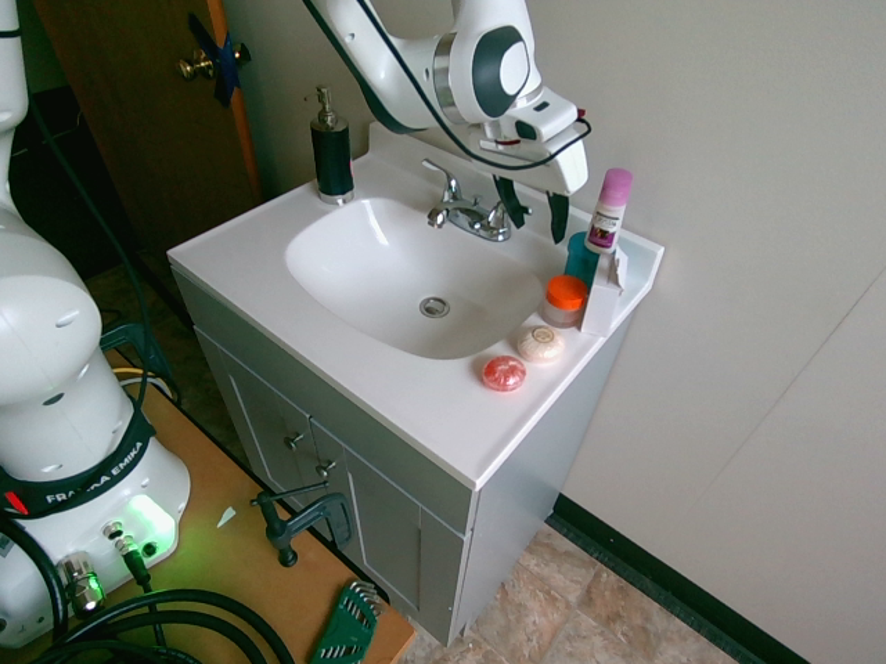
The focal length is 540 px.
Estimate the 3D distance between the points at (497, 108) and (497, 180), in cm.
22.9
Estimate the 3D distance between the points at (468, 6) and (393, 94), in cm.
11.6
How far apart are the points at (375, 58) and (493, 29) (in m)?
0.124
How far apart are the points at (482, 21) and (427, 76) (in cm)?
7.6
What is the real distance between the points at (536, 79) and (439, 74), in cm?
14.9
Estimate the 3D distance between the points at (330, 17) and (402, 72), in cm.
9.6
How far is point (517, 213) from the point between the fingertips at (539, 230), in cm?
4.4
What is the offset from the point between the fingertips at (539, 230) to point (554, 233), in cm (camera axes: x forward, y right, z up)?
-4.5, 1.4, -1.2
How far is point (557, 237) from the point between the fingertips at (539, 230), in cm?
5.1
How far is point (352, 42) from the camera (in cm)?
53.7
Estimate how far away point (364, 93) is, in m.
0.601
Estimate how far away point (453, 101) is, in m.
0.568
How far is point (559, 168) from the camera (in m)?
0.657
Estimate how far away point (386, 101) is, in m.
0.600
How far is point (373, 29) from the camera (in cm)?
55.4
